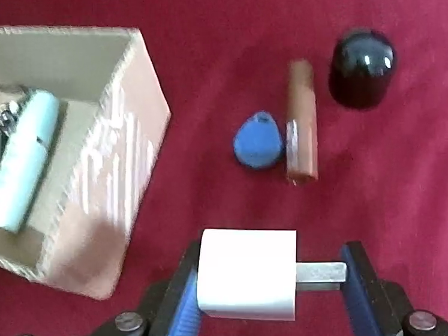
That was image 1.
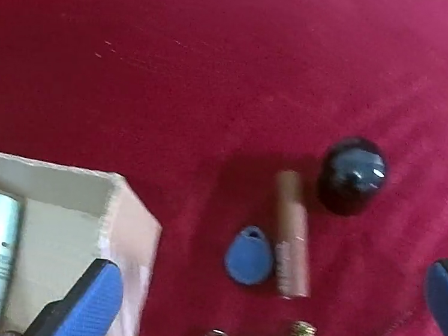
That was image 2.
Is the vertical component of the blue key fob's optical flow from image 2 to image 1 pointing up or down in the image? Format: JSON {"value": "up"}
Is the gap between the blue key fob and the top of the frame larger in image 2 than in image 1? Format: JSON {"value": "yes"}
